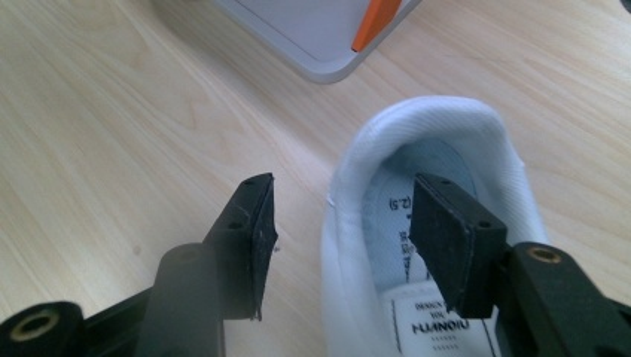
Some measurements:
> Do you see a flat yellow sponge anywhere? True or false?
False.
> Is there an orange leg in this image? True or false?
True.
